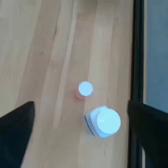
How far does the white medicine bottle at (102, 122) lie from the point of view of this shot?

Approx. 24.0 cm

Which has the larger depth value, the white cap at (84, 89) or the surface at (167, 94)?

The surface at (167, 94)

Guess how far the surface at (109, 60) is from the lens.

Approx. 36.6 cm

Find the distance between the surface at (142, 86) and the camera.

Approx. 34.6 cm

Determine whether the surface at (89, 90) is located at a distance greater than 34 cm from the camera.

No

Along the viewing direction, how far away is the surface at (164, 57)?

Approx. 142.3 cm

